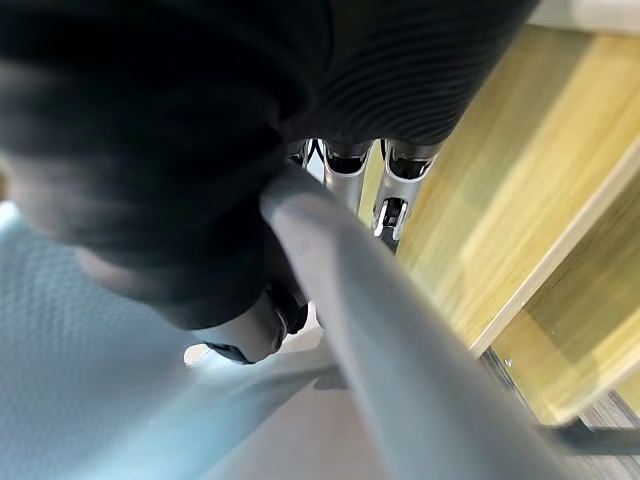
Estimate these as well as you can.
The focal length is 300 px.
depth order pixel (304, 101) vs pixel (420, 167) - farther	pixel (420, 167)
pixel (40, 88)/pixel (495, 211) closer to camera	pixel (40, 88)
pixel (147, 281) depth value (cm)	6.1
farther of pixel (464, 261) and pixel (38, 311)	pixel (464, 261)
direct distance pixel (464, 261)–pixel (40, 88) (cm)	29.6
